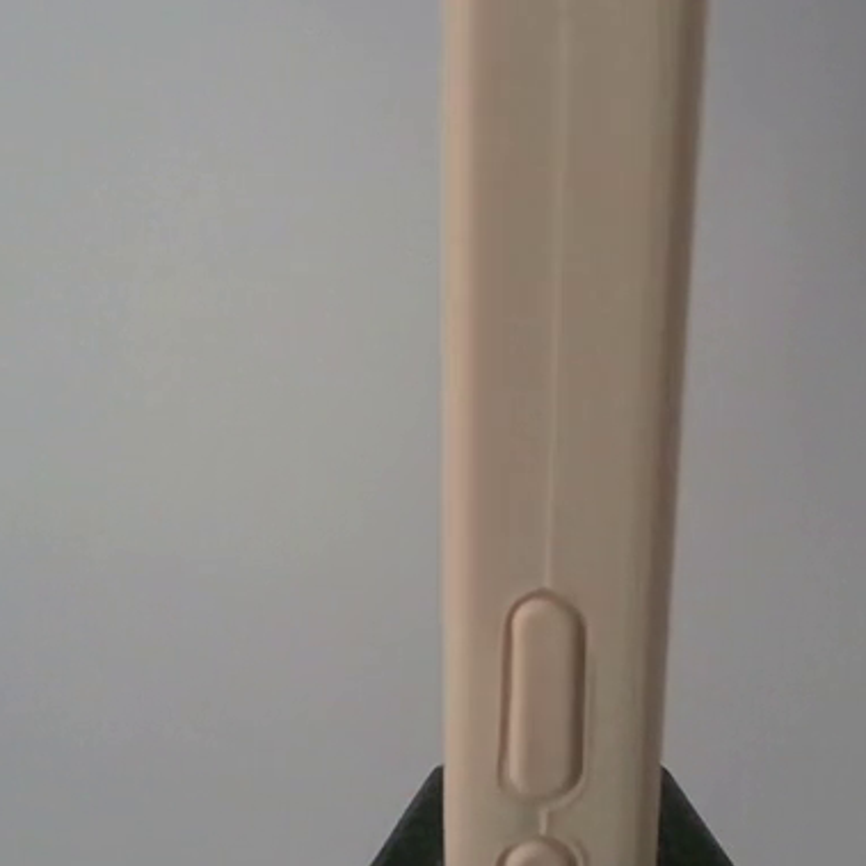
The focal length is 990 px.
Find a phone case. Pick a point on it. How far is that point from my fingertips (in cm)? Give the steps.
Where the fingertips would meet: at (550, 819), depth ≈ 9.5 cm
Phone case: at (579, 330), depth ≈ 4.6 cm
Forward = object depth - fingertip depth = 4.6 - 9.5 = -4.9 cm
Right of the fingertips ≈ 0.0 cm
Down from the fingertips ≈ -4.1 cm
Total distance = √(forward² + right² + down²) = √((-4.9)² + 0.0² + (-4.1)²) = 6.4 cm
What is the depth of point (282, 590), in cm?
51.5
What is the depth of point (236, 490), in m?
0.51
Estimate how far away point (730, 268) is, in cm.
47.1
